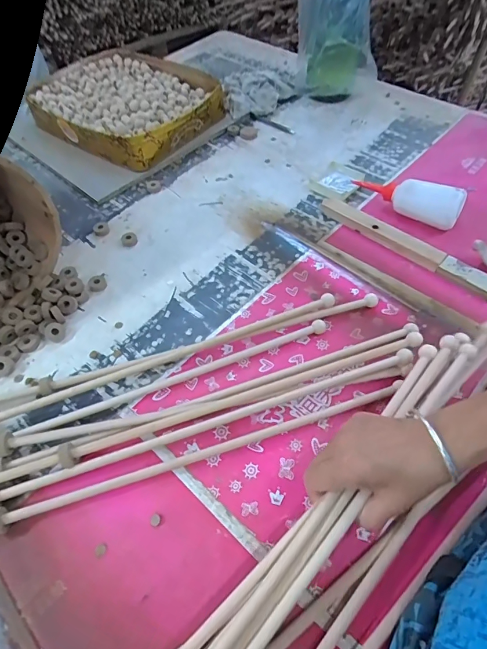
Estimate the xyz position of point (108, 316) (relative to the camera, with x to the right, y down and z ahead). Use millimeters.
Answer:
(-190, -11, 556)

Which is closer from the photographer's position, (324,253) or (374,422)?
(374,422)

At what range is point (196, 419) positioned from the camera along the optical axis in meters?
0.451

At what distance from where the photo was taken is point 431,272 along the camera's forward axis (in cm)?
58.2

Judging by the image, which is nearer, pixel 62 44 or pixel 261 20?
pixel 261 20

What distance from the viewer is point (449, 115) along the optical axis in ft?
2.630

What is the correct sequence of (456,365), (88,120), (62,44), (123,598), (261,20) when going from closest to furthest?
(123,598)
(456,365)
(88,120)
(261,20)
(62,44)

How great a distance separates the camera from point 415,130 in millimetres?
802

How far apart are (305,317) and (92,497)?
12.94 inches

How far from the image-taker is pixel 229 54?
1044mm

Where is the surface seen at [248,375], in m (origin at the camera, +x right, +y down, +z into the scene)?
(0.006, 0.063, 0.494)

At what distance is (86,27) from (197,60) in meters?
1.613

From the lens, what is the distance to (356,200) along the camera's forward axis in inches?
26.78

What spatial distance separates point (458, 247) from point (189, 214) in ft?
1.432

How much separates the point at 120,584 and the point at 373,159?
764 mm

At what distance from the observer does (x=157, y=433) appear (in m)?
0.448

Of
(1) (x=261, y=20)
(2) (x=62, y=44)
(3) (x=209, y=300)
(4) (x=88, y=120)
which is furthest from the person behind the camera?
(2) (x=62, y=44)

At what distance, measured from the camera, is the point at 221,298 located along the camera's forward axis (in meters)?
0.570

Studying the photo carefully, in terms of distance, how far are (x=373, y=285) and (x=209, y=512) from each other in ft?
1.215

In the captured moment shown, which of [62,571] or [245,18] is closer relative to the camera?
[62,571]

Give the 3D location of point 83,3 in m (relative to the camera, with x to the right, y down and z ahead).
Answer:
(-0.829, -1.665, 2.050)

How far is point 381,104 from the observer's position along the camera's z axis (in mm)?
871

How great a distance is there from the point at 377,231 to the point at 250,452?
38.8 cm
